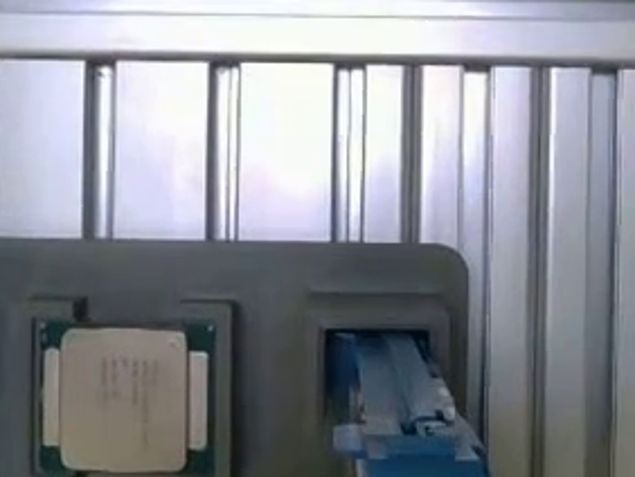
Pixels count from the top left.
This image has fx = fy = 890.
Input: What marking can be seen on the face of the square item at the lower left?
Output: Faint lines of printed text
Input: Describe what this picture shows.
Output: A square computer processor sits in a grey plate on a grooved metal surface, with a blue, gripper-like part over another opening in the plate.
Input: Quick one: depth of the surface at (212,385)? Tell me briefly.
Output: The estimated depth of the surface at (212,385) from the camera is 10.3 inches.
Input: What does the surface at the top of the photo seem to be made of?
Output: It seems to be made of shiny silver metal, perhaps aluminium.
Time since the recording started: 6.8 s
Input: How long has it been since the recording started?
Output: 6.8 seconds
